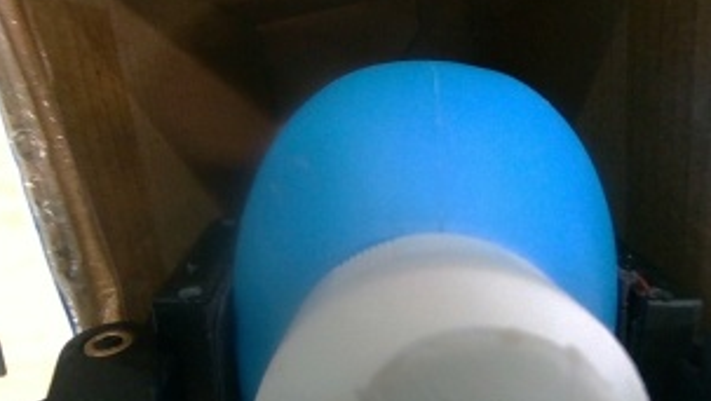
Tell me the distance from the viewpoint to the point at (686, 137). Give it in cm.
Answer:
Approx. 7.8 cm
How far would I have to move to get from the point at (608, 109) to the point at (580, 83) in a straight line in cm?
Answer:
Approx. 2.3 cm
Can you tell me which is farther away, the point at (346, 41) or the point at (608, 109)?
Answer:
The point at (346, 41)
